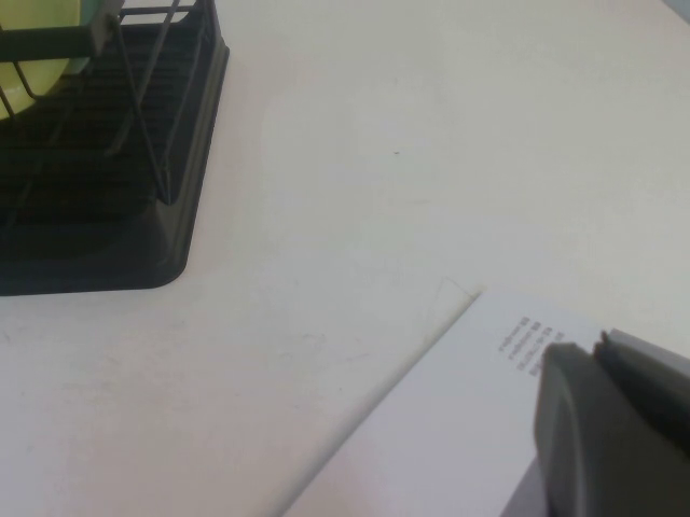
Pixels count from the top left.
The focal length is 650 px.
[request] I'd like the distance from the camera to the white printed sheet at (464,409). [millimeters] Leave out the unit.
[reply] 253
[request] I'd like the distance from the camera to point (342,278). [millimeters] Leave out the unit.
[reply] 319
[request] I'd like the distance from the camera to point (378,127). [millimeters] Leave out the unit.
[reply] 428
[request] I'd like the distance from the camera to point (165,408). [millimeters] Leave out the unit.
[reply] 262
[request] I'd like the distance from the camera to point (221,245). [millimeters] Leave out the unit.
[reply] 340
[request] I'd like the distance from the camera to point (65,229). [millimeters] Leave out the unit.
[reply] 303
